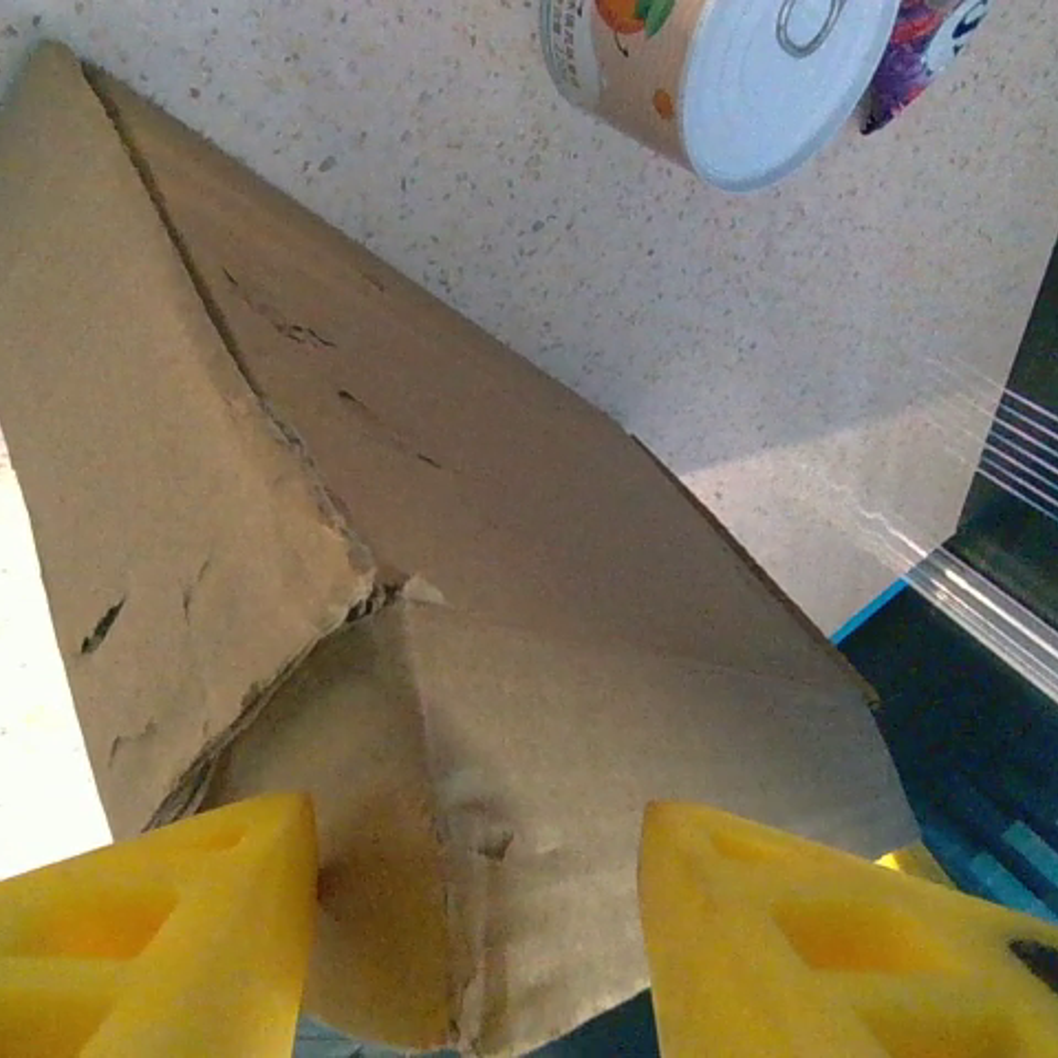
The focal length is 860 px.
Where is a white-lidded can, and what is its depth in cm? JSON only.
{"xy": [735, 87], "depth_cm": 22.2}
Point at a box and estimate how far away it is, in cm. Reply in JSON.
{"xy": [362, 567], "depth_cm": 10.2}
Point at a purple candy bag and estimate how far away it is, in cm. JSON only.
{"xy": [931, 38], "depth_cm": 30.1}
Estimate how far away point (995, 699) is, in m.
0.83
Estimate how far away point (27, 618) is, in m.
0.28
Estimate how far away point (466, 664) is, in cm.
10.8
